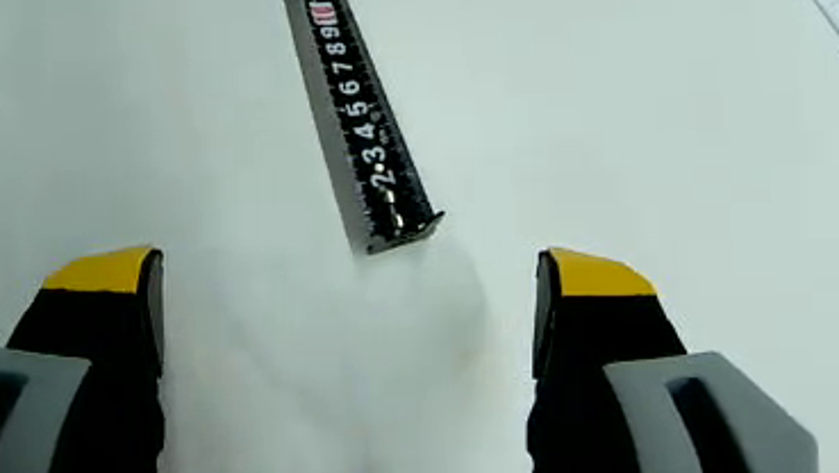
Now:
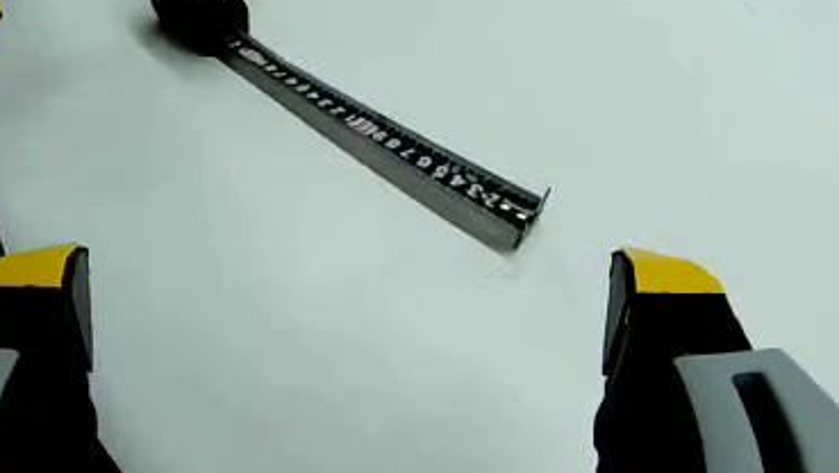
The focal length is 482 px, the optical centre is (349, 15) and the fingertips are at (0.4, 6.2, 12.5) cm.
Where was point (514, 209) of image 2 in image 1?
[397, 207]
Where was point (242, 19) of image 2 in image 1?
out of view
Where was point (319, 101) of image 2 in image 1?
out of view
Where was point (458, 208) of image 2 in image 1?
[341, 167]
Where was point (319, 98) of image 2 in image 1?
out of view
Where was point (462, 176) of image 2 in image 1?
[375, 128]
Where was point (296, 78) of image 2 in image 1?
out of view
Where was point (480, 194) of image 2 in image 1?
[376, 163]
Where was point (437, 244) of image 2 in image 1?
[310, 200]
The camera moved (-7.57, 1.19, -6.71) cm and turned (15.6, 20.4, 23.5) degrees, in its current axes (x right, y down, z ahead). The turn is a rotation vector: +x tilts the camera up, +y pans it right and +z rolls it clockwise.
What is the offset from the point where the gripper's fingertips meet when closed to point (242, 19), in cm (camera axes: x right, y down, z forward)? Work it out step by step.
In image 1: out of view, so can't triangulate
Depth: about 32.8 cm
Right of the camera = (x - centre x) * depth / focal length = (242 - 349) * 32.8 / 482 = -7.3 cm
Down from the camera = (y - centre y) * depth / focal length = (19 - 15) * 32.8 / 482 = 0.3 cm
From the fingertips = (right, down, depth) - fingertips = (-7.3, 0.3, 32.8) - (0.4, 6.2, 12.5) = (-7.7, -5.9, 20.3) cm
Is that point where the fingertips would close? no
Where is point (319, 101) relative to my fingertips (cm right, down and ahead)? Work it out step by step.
In image 1: out of view, so can't triangulate
Depth: about 26.8 cm
Right of the camera = (x - centre x) * depth / focal length = (319 - 349) * 26.8 / 482 = -1.7 cm
Down from the camera = (y - centre y) * depth / focal length = (101 - 15) * 26.8 / 482 = 4.8 cm
From the fingertips = (right, down, depth) - fingertips = (-1.7, 4.8, 26.8) - (0.4, 6.2, 12.5) = (-2.1, -1.4, 14.3) cm
Is that point where the fingertips would close? no
